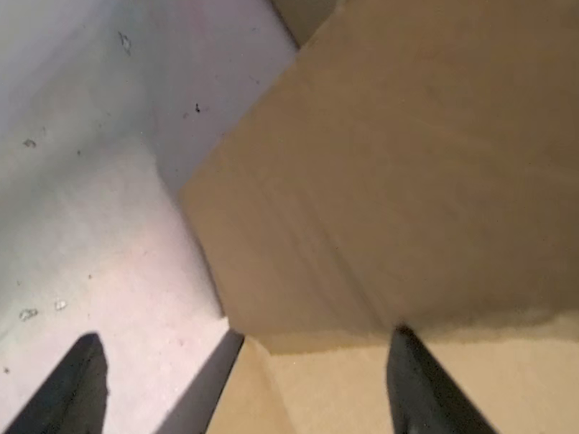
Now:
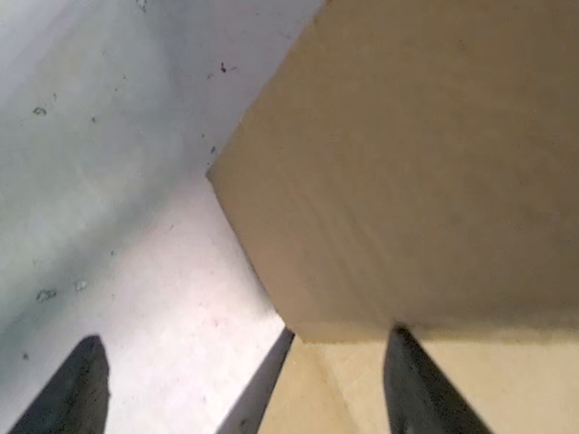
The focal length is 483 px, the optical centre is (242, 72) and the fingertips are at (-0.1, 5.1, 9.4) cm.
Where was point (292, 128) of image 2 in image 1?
[271, 156]
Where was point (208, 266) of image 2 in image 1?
[176, 290]
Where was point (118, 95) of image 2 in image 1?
[101, 131]
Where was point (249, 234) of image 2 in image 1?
[218, 258]
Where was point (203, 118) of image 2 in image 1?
[177, 153]
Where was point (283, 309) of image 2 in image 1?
[242, 327]
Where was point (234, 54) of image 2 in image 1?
[207, 96]
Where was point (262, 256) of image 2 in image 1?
[229, 278]
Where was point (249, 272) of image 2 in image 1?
[212, 295]
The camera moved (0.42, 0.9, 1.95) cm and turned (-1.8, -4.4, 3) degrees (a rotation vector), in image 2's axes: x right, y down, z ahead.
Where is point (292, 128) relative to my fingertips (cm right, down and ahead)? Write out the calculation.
Same point in image 1: (271, 156)
Lens distortion: small, but non-square pixels can throw off triangulation
Depth by eye ≈ 10.6 cm
Right of the camera = (x - centre x) * depth / focal length = (292 - 242) * 10.6 / 483 = 1.1 cm
Down from the camera = (y - centre y) * depth / focal length = (128 - 72) * 10.6 / 483 = 1.2 cm
From the fingertips = (right, down, depth) - fingertips = (1.1, 1.2, 10.6) - (-0.1, 5.1, 9.4) = (1.2, -3.9, 1.2) cm
If I closed now, would that point be between the fingertips? no
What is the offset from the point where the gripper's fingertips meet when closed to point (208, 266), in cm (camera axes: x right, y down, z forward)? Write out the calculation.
Same point in image 1: (176, 290)
Lens distortion: small, but non-square pixels can throw off triangulation
Depth by eye ≈ 15.3 cm
Right of the camera ≈ -1.0 cm
Down from the camera ≈ 5.7 cm
From the fingertips = (right, down, depth) - fingertips = (-1.0, 5.7, 15.3) - (-0.1, 5.1, 9.4) = (-0.9, 0.6, 5.9) cm
If I closed now, would that point be between the fingertips? no
